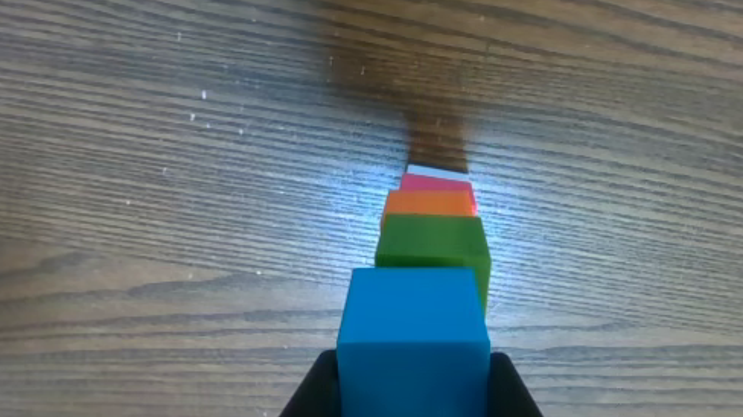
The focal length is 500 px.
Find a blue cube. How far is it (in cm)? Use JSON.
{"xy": [411, 344], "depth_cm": 8.3}
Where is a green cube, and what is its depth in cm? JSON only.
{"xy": [425, 241], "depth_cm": 11.9}
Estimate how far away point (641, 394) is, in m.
0.245
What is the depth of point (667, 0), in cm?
18.1
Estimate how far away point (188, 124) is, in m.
0.204
